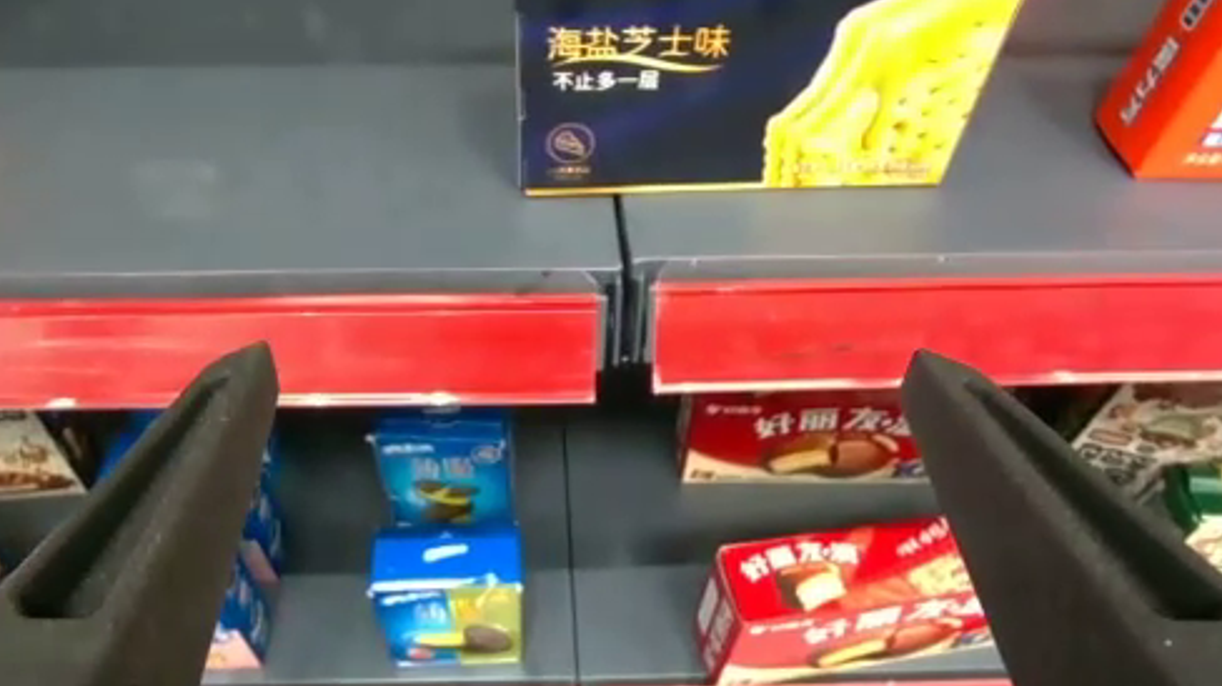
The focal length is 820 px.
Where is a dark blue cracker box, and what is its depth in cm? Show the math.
Pixel: (449, 574)
Opposite edges: (371, 598), (519, 594)
Apparent span = √((519 − 371)² + (598 − 594)²) = 148 px
Real span ≈ 9.5 cm
Distance = focal length × real span / apparent span = 820 × 9.5 / 148 = 52.6 cm
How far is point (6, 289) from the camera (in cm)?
28.0
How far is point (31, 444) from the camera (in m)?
0.649
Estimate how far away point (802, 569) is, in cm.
53.2
